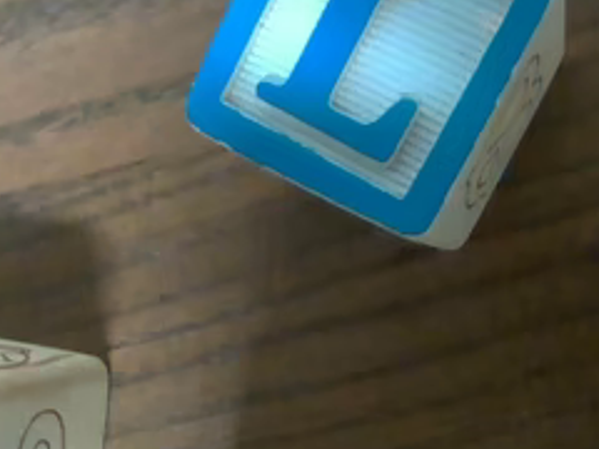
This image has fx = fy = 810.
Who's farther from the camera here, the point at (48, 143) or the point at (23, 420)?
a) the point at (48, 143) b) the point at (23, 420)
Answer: a
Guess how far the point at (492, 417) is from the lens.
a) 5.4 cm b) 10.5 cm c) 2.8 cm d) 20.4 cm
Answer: b
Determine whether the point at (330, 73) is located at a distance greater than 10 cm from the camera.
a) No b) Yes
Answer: a
